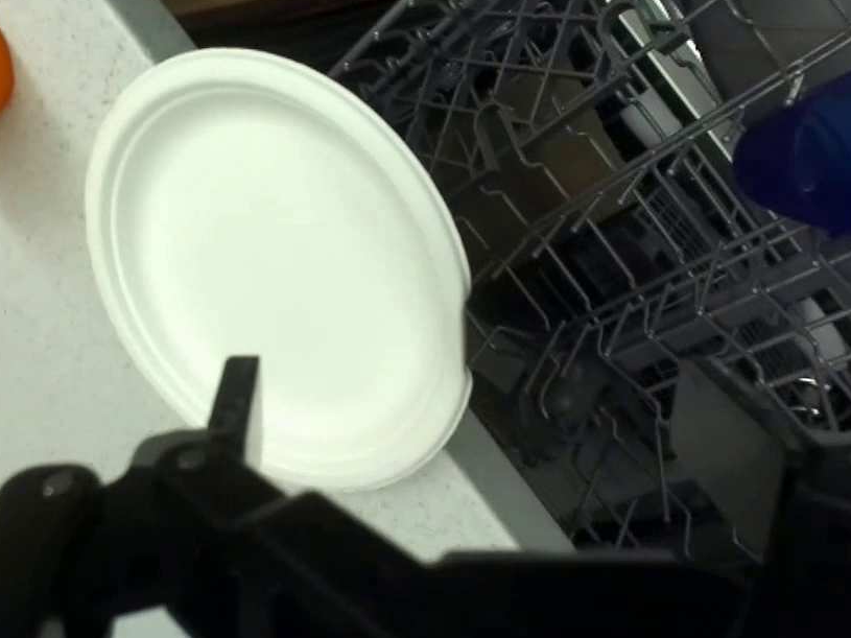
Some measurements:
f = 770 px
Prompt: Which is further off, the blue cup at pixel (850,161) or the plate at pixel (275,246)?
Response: blue cup

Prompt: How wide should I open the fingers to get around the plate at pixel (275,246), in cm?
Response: 17.2

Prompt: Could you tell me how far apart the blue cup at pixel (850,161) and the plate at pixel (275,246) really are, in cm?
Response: 26.3

